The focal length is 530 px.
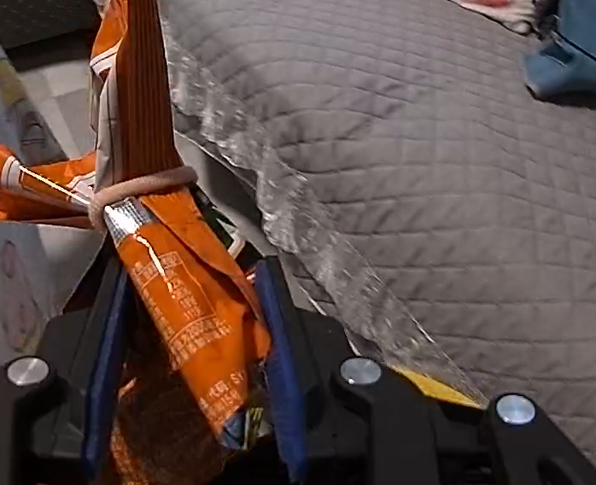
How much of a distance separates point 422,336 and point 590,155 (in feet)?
0.99

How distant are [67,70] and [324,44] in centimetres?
92.1

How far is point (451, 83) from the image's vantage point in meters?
0.63

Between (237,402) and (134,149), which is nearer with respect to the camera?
(237,402)

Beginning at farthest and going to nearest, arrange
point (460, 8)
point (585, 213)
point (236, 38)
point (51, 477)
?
point (460, 8) > point (236, 38) > point (585, 213) > point (51, 477)

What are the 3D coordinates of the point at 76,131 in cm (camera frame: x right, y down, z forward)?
(-51.3, -25.0, 112.4)

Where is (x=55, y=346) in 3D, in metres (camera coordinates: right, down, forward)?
(-0.042, 0.020, 0.087)

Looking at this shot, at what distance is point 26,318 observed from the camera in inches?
17.81

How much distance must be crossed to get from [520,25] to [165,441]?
85.7 centimetres

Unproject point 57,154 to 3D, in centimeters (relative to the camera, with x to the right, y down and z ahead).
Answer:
(-35.9, -12.6, 72.0)

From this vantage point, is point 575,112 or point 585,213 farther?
point 575,112

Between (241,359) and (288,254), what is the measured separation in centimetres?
62.8

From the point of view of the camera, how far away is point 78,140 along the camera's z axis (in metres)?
1.11

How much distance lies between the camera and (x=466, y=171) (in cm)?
52.2

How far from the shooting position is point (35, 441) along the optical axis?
68 mm

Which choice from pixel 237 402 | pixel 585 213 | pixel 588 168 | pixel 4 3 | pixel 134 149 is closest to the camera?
pixel 237 402

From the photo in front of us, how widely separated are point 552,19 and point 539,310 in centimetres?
56.4

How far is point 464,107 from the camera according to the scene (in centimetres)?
59.8

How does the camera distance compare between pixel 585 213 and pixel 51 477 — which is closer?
pixel 51 477

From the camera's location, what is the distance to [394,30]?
0.70 m

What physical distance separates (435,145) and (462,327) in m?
0.19

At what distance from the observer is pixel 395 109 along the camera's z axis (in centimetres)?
58.5

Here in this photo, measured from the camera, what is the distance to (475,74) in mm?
652
